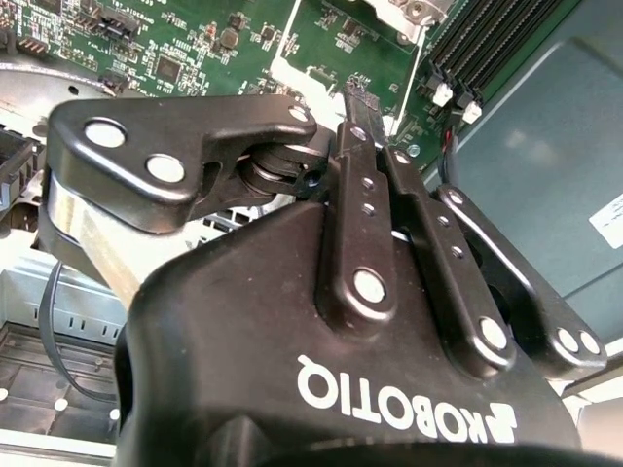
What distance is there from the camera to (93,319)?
0.225 m

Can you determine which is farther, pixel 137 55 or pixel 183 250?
pixel 137 55

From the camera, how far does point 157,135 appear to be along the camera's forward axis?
0.075m

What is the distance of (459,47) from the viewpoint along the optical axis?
193mm

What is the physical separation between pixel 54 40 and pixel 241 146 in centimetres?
17.0

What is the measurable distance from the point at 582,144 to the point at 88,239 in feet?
0.590

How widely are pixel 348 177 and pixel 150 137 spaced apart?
0.138ft

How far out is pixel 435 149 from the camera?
241mm

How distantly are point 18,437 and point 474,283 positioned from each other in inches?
8.48

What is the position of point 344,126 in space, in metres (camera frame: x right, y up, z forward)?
(0.009, 0.030, 0.111)

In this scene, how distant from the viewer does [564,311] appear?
8.9cm

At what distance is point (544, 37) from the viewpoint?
0.629 feet

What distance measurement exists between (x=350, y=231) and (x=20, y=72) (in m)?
0.244

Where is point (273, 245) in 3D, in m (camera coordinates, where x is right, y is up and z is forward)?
(-0.007, -0.002, 0.070)

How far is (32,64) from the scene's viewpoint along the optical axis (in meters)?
0.216

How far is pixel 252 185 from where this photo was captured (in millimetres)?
106

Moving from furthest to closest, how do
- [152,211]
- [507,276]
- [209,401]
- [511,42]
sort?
[511,42], [507,276], [152,211], [209,401]

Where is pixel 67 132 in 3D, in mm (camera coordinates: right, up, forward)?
(-41, 17, 65)

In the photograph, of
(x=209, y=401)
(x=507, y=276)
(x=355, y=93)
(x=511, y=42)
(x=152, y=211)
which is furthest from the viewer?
(x=511, y=42)

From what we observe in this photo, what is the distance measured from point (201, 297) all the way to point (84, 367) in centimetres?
23.8

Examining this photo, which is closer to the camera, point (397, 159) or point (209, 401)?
point (209, 401)

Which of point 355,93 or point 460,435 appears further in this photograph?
point 355,93

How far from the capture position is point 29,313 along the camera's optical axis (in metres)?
0.220
